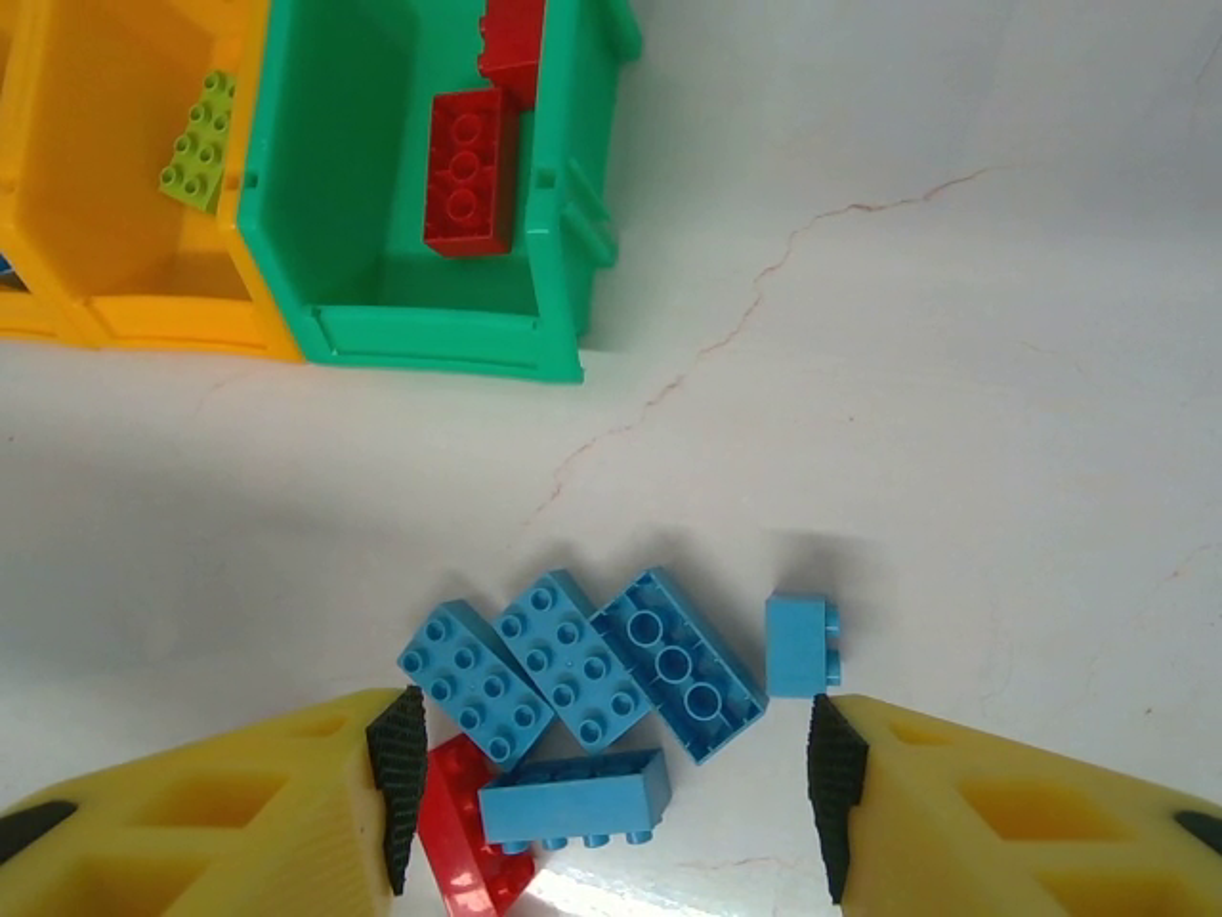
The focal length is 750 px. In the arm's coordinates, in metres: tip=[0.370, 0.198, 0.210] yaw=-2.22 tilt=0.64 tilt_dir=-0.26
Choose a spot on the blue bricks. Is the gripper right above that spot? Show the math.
Blue bricks: at (611, 669)
Spot straight below the gripper: (757, 607)
Gap right in the image ≈ -0.051 m
Gap up in the image ≈ -0.022 m
Image right, in the arm's axes = (cos(yaw), sin(yaw)) = (cos(-2.22), sin(-2.22)) = (-0.605, -0.797)
Image up, in the arm's axes = (-sin(yaw), cos(yaw)) = (0.797, -0.605)
Move = gap right · image right + gap up · image up = -0.051 · (-0.605, -0.797) + (-0.022) · (0.797, -0.605) = (0.013, 0.054) m
Target = tip + move = (0.370, 0.198) + (0.013, 0.054) = (0.383, 0.252) m
Distance to move = √(0.013² + 0.054²) = 0.056 m
Lined up (within 0.02 m)? 0.056 ≥ 0.02, so no
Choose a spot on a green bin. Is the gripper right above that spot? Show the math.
Green bin: at (442, 344)
Spot straight below the gripper: (757, 607)
Gap right in the image ≈ -0.112 m
Gap up in the image ≈ 0.098 m
Image right, in the arm's axes = (cos(yaw), sin(yaw)) = (cos(-2.22), sin(-2.22)) = (-0.605, -0.797)
Image up, in the arm's axes = (-sin(yaw), cos(yaw)) = (0.797, -0.605)
Move = gap right · image right + gap up · image up = -0.112 · (-0.605, -0.797) + 0.098 · (0.797, -0.605) = (0.146, 0.030) m
Target = tip + move = (0.370, 0.198) + (0.146, 0.030) = (0.516, 0.228) m
Distance to move = √(0.146² + 0.030²) = 0.149 m
Lined up (within 0.02 m)? 0.149 ≥ 0.02, so no
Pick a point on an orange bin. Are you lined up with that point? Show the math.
Orange bin: at (174, 316)
Spot straight below the gripper: (757, 607)
Gap right in the image ≈ -0.238 m
Gap up in the image ≈ 0.119 m
Image right, in the arm's axes = (cos(yaw), sin(yaw)) = (cos(-2.22), sin(-2.22)) = (-0.605, -0.797)
Image up, in the arm's axes = (-sin(yaw), cos(yaw)) = (0.797, -0.605)
Move = gap right · image right + gap up · image up = -0.238 · (-0.605, -0.797) + 0.119 · (0.797, -0.605) = (0.239, 0.118) m
Target = tip + move = (0.370, 0.198) + (0.239, 0.118) = (0.609, 0.316) m
Distance to move = √(0.239² + 0.118²) = 0.267 m
Lined up (within 0.02 m)? 0.267 ≥ 0.02, so no
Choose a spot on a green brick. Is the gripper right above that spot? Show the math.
Green brick: at (201, 140)
Spot straight below the gripper: (757, 607)
Gap right in the image ≈ -0.251 m
Gap up in the image ≈ 0.211 m
Image right, in the arm's axes = (cos(yaw), sin(yaw)) = (cos(-2.22), sin(-2.22)) = (-0.605, -0.797)
Image up, in the arm's axes = (-sin(yaw), cos(yaw)) = (0.797, -0.605)
Move = gap right · image right + gap up · image up = -0.251 · (-0.605, -0.797) + 0.211 · (0.797, -0.605) = (0.320, 0.072) m
Target = tip + move = (0.370, 0.198) + (0.320, 0.072) = (0.690, 0.270) m
Distance to move = √(0.320² + 0.072²) = 0.328 m
Lined up (within 0.02 m)? 0.328 ≥ 0.02, so no
